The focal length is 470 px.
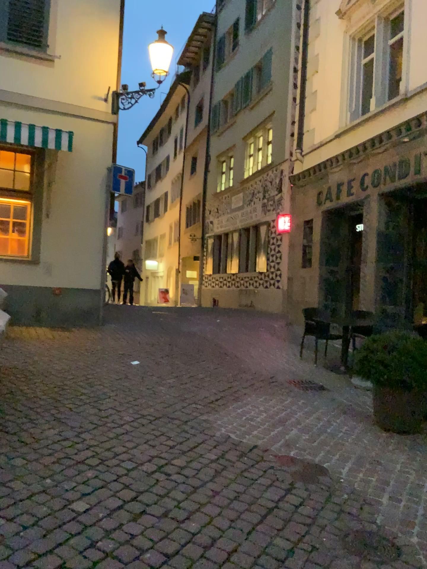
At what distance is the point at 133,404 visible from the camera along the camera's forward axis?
4.30m

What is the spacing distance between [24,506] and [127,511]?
0.53 meters

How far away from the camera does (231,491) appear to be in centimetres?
288

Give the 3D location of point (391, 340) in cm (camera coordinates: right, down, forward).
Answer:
(167, 58, 440)

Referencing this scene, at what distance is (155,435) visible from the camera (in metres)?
3.62

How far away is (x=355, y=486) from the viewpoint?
311 cm

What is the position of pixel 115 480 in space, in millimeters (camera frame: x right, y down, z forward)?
(-586, 1220, 2852)

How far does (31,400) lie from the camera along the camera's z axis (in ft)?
13.5

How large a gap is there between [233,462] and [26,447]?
4.62 ft

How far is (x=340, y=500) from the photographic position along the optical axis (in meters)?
2.92

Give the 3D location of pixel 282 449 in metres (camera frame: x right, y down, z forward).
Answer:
(0.54, 1.31, 3.63)

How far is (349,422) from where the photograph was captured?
14.5ft

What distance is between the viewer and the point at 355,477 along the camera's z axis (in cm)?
324

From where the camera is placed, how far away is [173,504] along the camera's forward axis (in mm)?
2658
